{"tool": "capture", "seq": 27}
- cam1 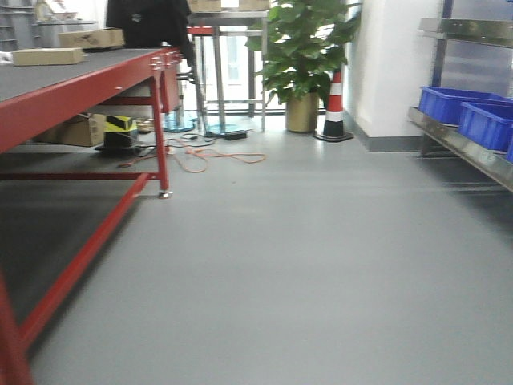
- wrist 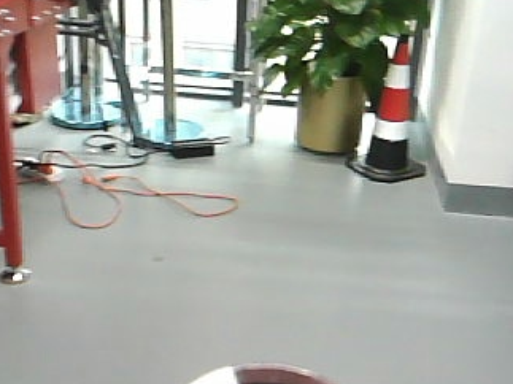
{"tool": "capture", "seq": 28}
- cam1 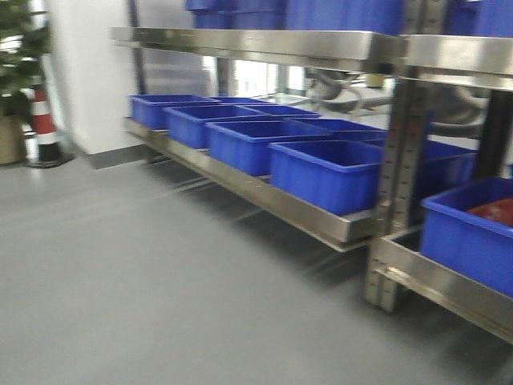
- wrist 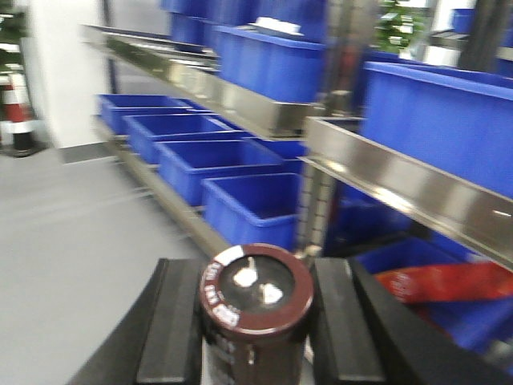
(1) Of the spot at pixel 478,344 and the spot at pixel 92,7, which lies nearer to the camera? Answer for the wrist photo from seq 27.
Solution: the spot at pixel 478,344
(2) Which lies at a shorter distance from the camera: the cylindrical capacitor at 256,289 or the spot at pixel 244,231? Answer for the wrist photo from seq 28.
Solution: the cylindrical capacitor at 256,289
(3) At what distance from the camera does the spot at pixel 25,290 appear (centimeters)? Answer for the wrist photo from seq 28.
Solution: 154 cm
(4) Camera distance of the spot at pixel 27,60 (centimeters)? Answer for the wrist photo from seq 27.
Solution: 213 cm
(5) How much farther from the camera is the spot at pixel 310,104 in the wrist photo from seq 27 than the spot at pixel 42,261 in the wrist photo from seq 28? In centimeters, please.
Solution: 132 cm
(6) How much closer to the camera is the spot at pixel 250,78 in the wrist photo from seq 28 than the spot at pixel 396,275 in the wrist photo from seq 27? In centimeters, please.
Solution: 115 cm
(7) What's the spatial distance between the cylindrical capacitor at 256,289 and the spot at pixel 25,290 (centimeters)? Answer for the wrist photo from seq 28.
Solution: 173 cm
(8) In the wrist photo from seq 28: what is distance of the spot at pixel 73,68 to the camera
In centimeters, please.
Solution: 243 cm
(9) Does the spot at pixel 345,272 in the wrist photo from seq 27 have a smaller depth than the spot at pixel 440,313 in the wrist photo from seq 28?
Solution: no
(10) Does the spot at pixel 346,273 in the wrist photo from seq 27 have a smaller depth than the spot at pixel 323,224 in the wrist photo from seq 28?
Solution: no
